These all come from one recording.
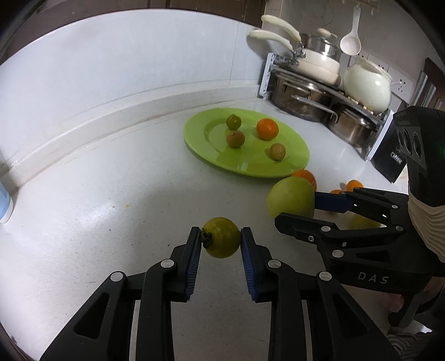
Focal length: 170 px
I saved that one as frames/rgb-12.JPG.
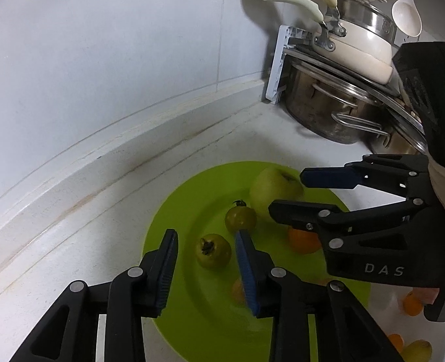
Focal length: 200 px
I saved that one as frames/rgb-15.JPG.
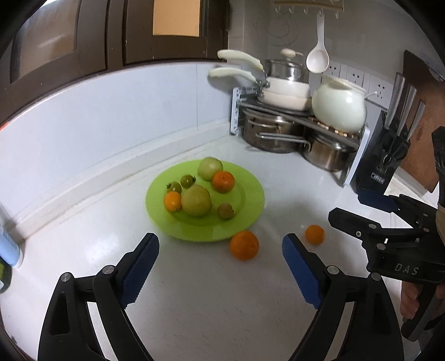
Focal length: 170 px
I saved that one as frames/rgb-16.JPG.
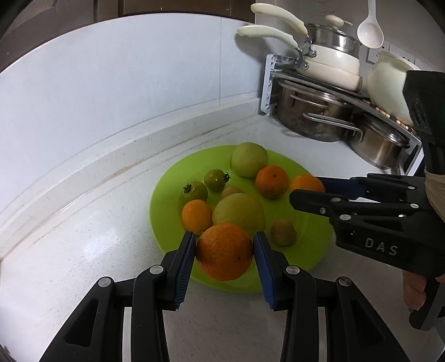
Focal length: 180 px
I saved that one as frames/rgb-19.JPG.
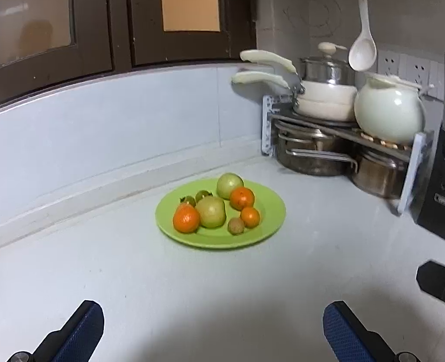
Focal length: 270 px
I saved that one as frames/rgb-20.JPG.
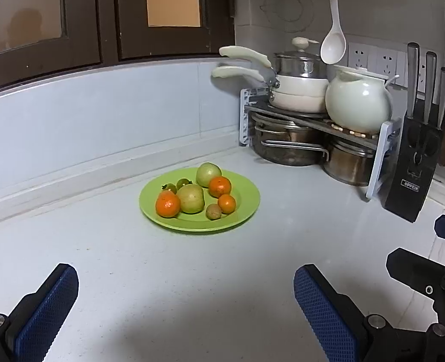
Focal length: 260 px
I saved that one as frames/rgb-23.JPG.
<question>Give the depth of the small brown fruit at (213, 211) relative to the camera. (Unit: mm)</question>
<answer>About 428 mm.</answer>
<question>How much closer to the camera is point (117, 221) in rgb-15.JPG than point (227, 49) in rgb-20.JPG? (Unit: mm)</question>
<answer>473 mm.</answer>
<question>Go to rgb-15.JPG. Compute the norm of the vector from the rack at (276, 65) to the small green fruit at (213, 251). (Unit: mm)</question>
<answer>About 326 mm.</answer>
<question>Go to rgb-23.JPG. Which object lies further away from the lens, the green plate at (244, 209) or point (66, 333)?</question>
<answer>The green plate at (244, 209).</answer>
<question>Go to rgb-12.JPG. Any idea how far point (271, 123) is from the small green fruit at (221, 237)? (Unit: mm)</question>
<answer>About 244 mm.</answer>
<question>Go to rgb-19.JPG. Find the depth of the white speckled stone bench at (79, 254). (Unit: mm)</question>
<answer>About 155 mm.</answer>
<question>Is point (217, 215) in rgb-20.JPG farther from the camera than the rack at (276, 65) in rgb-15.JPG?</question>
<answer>Yes.</answer>
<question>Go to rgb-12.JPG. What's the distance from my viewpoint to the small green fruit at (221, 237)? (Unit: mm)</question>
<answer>About 108 mm.</answer>
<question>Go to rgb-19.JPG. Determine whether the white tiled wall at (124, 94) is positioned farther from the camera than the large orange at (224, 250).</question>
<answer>Yes.</answer>
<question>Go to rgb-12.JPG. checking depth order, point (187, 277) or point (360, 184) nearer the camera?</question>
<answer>Point (187, 277).</answer>
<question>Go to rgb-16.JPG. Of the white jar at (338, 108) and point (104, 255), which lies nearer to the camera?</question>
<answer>Point (104, 255).</answer>
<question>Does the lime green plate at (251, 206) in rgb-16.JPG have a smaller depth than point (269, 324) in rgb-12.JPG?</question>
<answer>No.</answer>
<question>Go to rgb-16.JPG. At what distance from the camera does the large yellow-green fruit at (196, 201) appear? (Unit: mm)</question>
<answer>About 260 mm.</answer>
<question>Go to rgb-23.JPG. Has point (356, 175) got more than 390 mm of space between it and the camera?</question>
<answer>Yes.</answer>
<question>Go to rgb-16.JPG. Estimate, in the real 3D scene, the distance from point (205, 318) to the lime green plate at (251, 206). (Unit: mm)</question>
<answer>About 198 mm.</answer>
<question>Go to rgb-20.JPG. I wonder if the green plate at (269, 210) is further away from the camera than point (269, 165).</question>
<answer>No.</answer>
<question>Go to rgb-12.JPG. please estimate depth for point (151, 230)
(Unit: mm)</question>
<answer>About 162 mm.</answer>
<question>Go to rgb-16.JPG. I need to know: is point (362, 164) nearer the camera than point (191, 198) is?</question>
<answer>No.</answer>
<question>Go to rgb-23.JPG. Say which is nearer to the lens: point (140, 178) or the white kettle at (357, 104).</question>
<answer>The white kettle at (357, 104).</answer>
